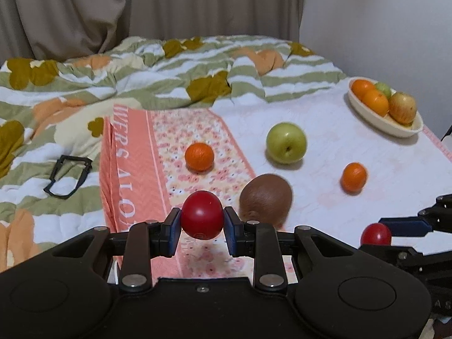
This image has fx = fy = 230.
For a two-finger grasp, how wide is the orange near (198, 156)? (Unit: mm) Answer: 36
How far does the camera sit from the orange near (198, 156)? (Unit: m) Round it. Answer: 0.28
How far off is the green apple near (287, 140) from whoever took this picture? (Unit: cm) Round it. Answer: 27
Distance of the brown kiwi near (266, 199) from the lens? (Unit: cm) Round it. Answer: 22
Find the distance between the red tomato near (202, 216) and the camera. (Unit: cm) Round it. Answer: 14
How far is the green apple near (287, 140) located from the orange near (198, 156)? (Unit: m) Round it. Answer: 0.11
